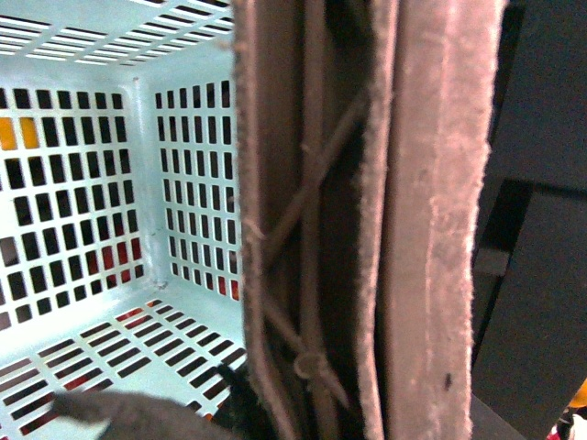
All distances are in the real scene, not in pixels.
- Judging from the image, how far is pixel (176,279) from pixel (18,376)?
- 141 mm
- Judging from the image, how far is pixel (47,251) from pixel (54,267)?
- 15 mm
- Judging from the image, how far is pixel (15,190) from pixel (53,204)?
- 39 mm
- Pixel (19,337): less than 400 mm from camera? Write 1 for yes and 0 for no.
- 1
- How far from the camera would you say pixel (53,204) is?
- 249 mm
